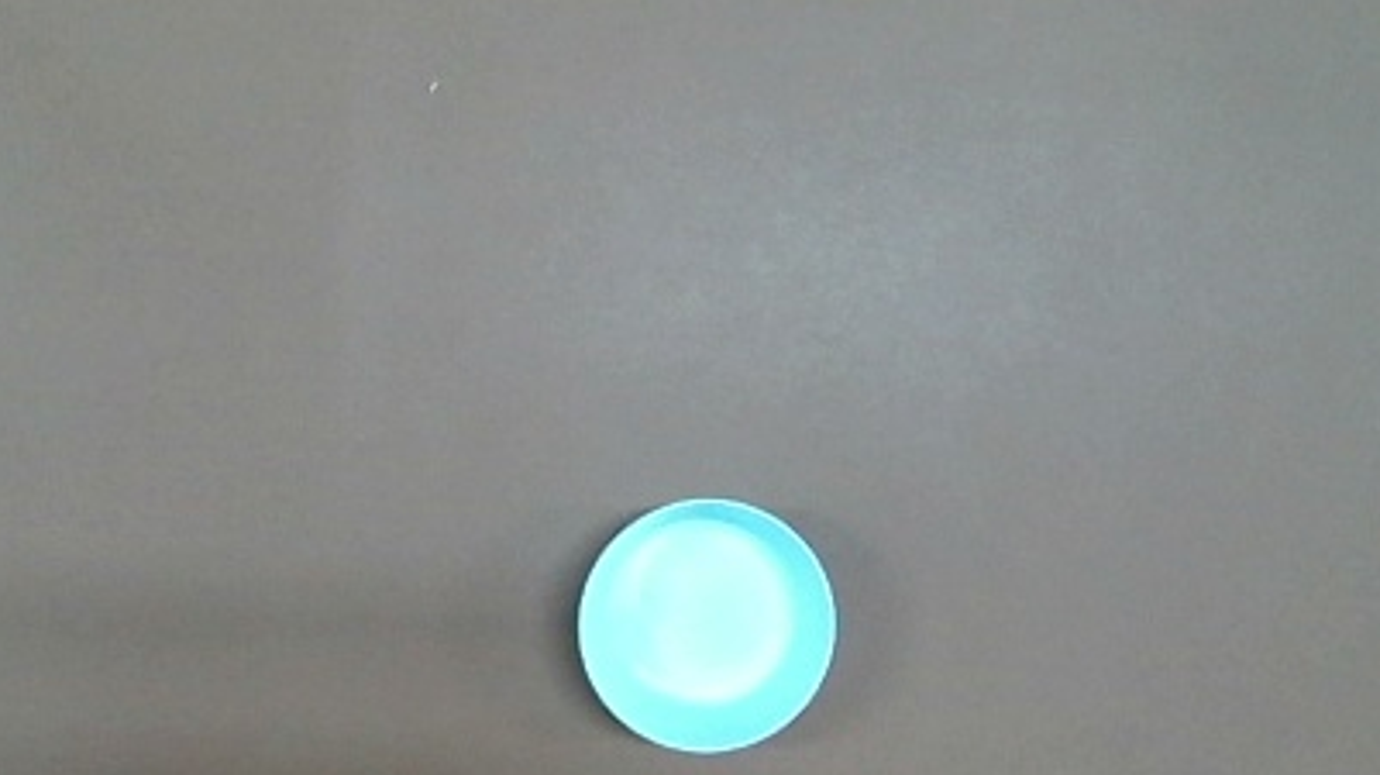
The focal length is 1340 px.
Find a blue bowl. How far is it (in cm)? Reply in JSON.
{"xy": [703, 611], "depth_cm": 64.9}
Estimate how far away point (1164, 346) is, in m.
0.643
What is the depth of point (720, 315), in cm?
64.4
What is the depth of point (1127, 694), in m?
0.667
